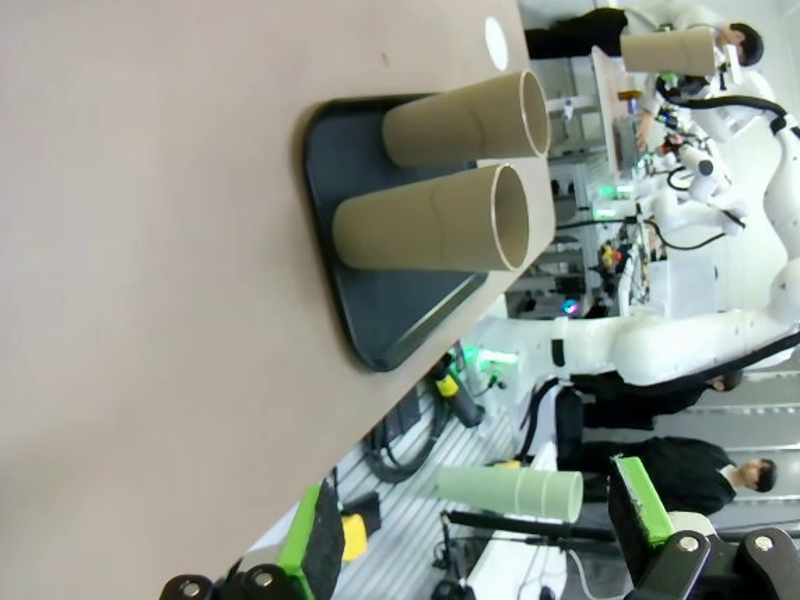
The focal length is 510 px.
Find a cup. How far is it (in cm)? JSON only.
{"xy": [495, 116], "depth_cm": 44.2}
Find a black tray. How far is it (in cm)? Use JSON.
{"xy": [389, 308], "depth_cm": 51.6}
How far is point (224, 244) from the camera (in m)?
0.336
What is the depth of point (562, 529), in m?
0.679
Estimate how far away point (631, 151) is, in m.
2.214
